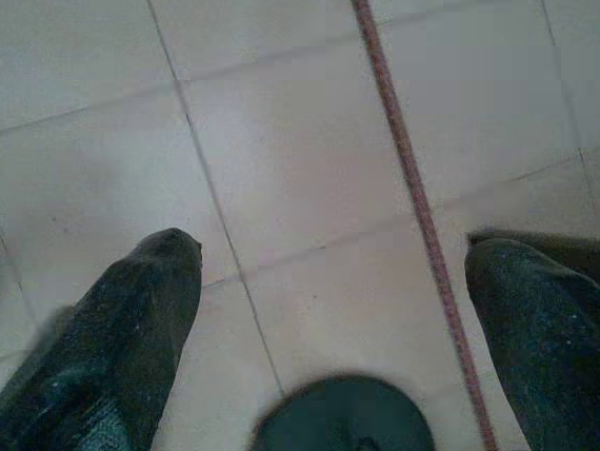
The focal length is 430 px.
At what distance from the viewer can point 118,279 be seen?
0.225ft

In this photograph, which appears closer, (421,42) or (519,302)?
(519,302)

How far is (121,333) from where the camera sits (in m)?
0.060

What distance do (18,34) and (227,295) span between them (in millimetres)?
470

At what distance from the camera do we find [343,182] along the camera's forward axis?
0.663m

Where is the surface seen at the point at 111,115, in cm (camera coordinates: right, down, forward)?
(-27.3, -15.9, 59.2)

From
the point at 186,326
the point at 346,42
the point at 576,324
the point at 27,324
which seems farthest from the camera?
the point at 346,42

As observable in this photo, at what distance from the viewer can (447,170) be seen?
0.704m

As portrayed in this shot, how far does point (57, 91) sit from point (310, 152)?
37.2cm

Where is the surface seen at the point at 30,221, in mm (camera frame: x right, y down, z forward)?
(-382, -5, 577)

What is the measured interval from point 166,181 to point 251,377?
0.324 meters

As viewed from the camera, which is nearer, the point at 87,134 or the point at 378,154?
the point at 87,134

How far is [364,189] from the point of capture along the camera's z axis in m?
0.671

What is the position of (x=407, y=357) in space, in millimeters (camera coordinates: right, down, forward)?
(177, 218, 693)

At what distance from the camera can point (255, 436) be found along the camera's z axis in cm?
63.9

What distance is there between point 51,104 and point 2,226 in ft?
0.600

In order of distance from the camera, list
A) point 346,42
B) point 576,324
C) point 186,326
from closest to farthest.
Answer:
point 576,324
point 186,326
point 346,42

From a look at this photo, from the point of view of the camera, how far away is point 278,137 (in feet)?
2.101

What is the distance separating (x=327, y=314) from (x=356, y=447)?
0.210 meters

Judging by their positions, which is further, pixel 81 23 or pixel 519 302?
pixel 81 23

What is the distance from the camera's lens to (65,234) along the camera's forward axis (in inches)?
23.10

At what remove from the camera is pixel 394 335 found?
0.687m

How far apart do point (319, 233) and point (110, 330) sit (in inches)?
23.66
